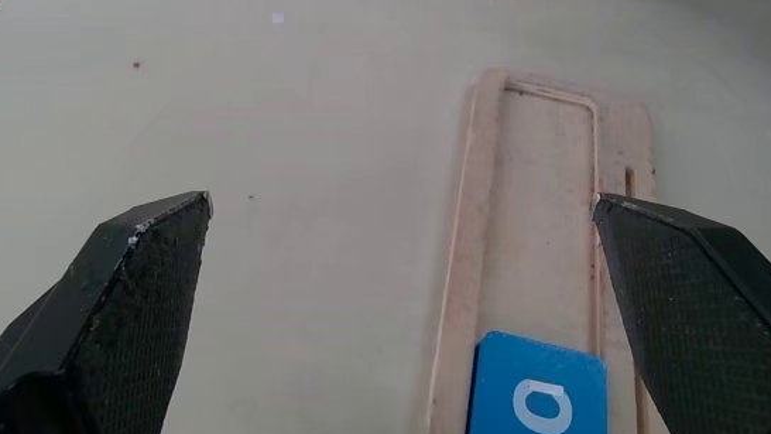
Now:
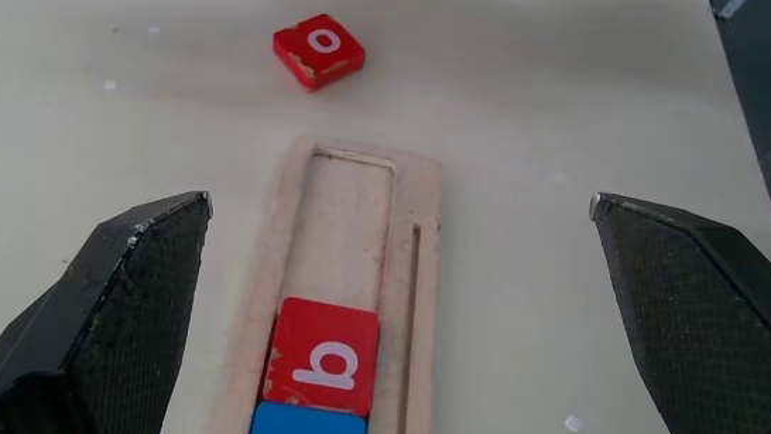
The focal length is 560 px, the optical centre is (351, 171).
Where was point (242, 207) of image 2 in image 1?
[436, 139]
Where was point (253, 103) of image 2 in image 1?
[436, 34]
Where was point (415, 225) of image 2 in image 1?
[627, 167]
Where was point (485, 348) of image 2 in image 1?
hidden
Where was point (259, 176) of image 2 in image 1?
[450, 108]
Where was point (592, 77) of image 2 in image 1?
out of view
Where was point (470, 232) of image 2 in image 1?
[685, 179]
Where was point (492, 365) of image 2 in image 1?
hidden
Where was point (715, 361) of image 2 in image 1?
on the gripper
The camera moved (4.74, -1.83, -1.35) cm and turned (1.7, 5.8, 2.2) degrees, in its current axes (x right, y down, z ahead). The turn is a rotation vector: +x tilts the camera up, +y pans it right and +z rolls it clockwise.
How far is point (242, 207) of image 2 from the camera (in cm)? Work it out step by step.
In image 1: (436, 139)
Lens distortion: small
Without the rotation = (436, 139) rotated by (-1.7, -5.8, -2.2) degrees = (378, 154)
Shift in x = 378 − 242 = 136 px
Pixels from centre = 378 − 351 = 27 px
Depth = (focal length × move right − pixels from centre × move ahead) / shift = (560 × 4.74 − 27 × (-1.35)) / 136 = (2654.4 − (-36.45)) / 136 = 2690.85 / 136 = 19.8 cm
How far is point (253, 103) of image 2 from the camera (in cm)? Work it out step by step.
In image 1: (436, 34)
Lens distortion: small
Without the rotation = (436, 34) rotated by (-1.7, -5.8, -2.2) degrees = (373, 51)
Shift in x = 373 − 253 = 120 px
Pixels from centre = 373 − 351 = 22 px
Depth = (focal length × move right − pixels from centre × move ahead) / shift = (560 × 4.74 − 22 × (-1.35)) / 120 = (2654.4 − (-29.7)) / 120 = 2684.1 / 120 = 22.4 cm
